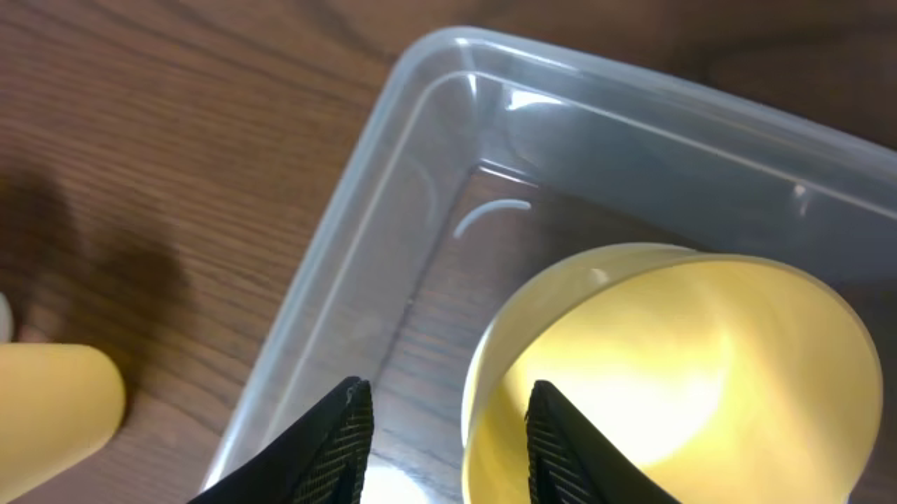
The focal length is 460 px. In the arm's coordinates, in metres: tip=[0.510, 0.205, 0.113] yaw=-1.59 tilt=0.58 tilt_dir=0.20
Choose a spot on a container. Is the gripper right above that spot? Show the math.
Container: at (481, 181)
Spot straight below the gripper: (480, 359)
Offset right in the picture ≈ 0.000 m
Offset up in the picture ≈ 0.084 m
Picture right, in the arm's axes = (cos(yaw), sin(yaw)) = (cos(-1.59), sin(-1.59)) = (-0.019, -1.000)
Picture up, in the arm's axes = (-sin(yaw), cos(yaw)) = (1.000, -0.019)
Move = offset right * picture right + offset up * picture up = 0.000 * (-0.019, -1.000) + 0.084 * (1.000, -0.019) = (0.084, -0.002) m
Goal = tip + move = (0.510, 0.205) + (0.084, -0.002) = (0.594, 0.203) m
Length of the move = sqrt(0.084^2 + (-0.002)^2) = 0.084 m
Lined up (within 0.02 m)? 0.084 >= 0.02, so no
